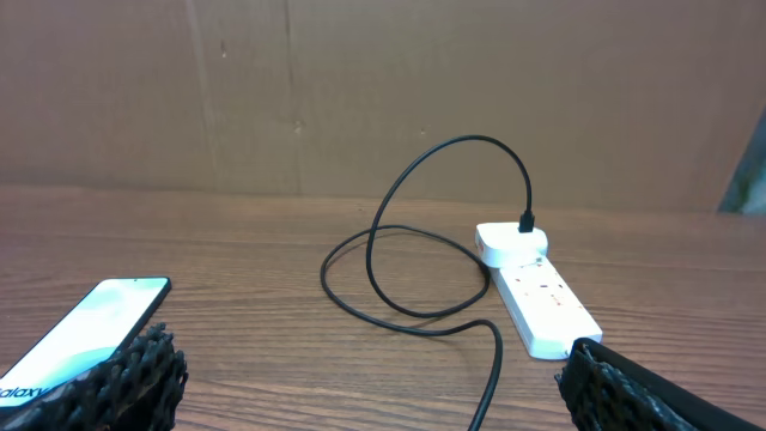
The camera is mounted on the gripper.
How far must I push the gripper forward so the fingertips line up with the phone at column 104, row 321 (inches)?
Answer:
Approx. 8.2 inches.
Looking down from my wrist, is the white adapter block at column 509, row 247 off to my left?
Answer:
Nope.
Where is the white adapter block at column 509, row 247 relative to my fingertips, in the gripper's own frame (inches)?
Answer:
Right 5.1 inches / down 4.9 inches / forward 10.9 inches.
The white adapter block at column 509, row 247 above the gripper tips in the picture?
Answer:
Yep.
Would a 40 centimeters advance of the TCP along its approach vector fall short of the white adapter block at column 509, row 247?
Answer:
Nope.
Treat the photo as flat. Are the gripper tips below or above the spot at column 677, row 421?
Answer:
Above.
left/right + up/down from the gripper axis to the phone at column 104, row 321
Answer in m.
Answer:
Left 0.255 meters / down 0.166 meters.
